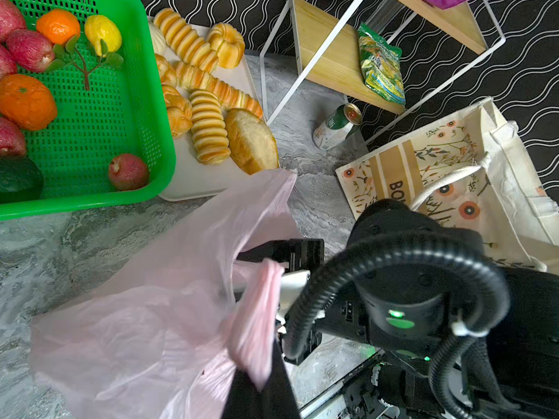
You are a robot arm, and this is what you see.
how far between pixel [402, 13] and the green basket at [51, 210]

88.0 cm.

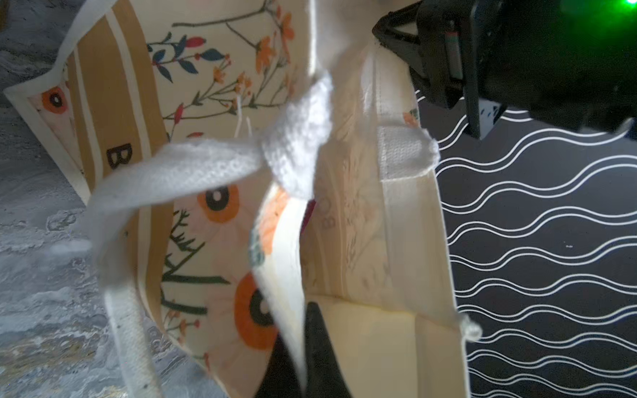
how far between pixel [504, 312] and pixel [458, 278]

7.0 cm.

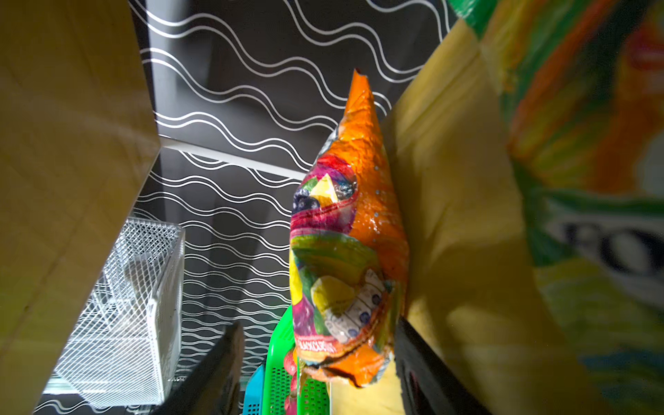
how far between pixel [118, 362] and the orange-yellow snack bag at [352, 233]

34.9 cm.

